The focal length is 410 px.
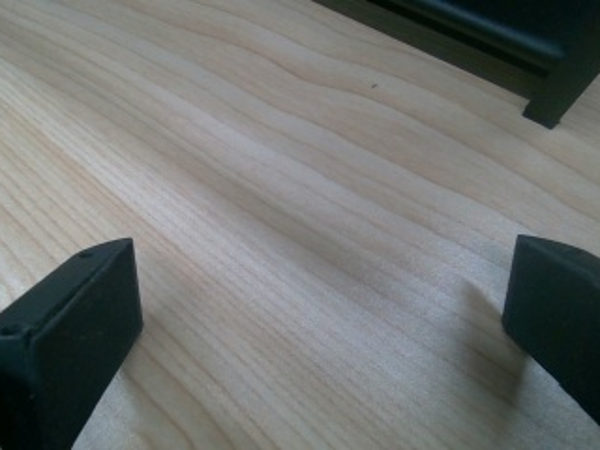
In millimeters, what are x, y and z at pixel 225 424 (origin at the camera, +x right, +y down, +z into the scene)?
(-16, 43, 87)

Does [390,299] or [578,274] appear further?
[390,299]

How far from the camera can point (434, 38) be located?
143 millimetres

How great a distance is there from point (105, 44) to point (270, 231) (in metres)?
0.097

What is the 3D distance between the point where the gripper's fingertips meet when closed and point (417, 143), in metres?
0.046

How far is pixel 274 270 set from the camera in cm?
10.4

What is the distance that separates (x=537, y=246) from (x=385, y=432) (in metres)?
0.049

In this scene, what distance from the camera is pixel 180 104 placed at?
0.426ft

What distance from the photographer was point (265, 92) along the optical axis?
0.133 metres

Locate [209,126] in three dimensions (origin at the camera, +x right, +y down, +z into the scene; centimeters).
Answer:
(-2.8, -3.1, 12.6)

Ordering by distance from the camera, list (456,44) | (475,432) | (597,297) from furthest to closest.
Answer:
(456,44) > (475,432) > (597,297)

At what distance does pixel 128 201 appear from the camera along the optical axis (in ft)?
0.369

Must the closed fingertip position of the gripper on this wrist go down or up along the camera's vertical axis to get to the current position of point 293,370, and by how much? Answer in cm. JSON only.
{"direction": "down", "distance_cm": 2.7}

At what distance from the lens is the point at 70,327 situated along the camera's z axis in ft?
0.197

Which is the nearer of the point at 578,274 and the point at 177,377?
the point at 578,274

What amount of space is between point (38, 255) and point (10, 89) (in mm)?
66

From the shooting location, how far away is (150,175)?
117 millimetres

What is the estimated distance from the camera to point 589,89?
138 millimetres

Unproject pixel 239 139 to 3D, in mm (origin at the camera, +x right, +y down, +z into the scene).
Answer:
(-19, -26, 124)

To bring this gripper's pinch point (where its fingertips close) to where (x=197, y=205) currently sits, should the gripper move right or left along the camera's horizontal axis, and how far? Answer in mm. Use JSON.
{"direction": "left", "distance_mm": 32}

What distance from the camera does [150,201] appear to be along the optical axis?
113 mm

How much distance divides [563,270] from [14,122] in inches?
5.97

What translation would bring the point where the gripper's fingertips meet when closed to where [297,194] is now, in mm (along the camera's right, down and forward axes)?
(-5, -15, 3)

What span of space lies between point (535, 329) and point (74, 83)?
5.84 inches

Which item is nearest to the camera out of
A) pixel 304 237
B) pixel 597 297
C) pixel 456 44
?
pixel 597 297

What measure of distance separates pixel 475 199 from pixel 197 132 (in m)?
0.084
